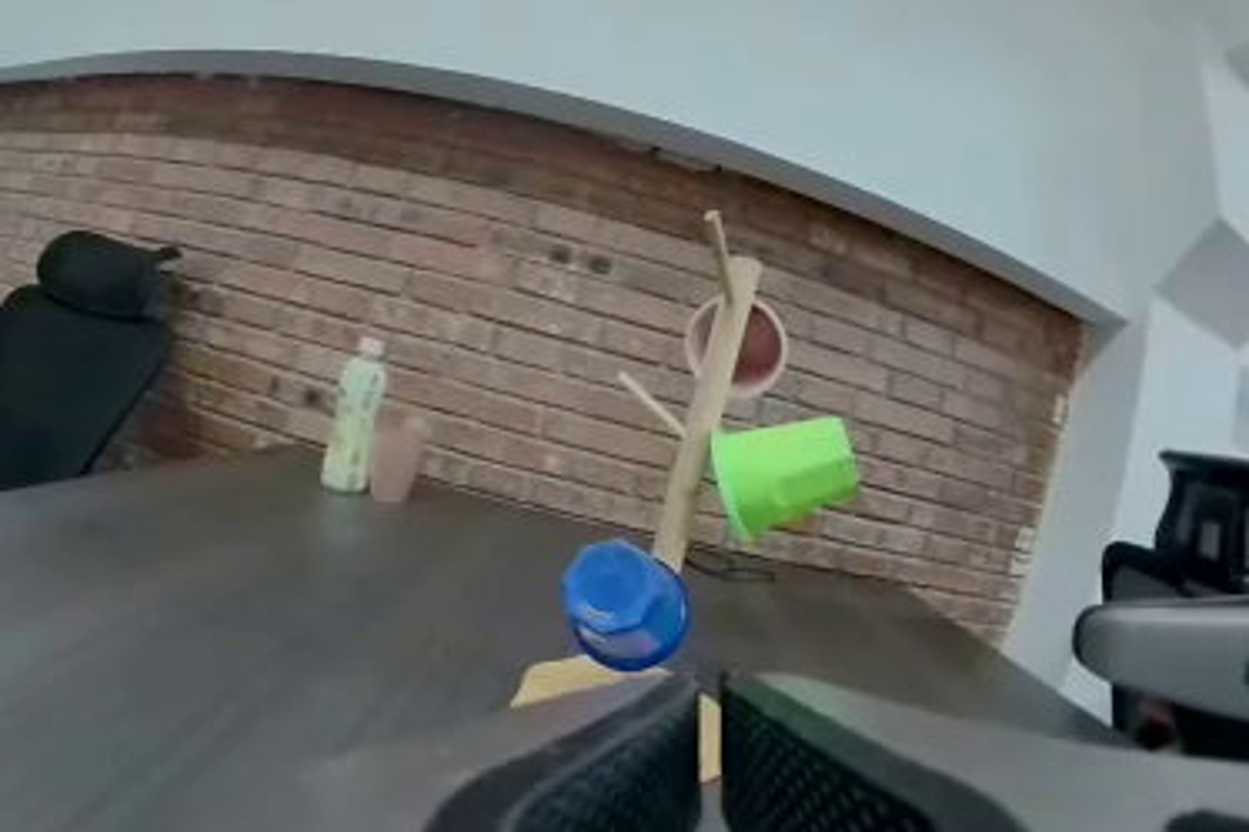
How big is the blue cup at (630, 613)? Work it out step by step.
Actual size ≈ 7.0 cm
Opposite edges: (568, 569), (677, 646)
Apparent size = √((677 - 568)² + (646 - 569)²) = 133 px
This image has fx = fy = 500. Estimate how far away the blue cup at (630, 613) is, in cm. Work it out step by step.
Distance = focal length × actual size / apparent size = 500 × 7.0 / 133 = 26.3 cm
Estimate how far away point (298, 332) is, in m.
0.789
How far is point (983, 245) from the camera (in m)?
0.844
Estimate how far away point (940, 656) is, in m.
0.613
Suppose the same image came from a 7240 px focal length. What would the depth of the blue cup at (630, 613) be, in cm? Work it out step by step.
Distance = focal length × actual size / apparent size = 7240 × 7.0 / 133 = 381.1 cm
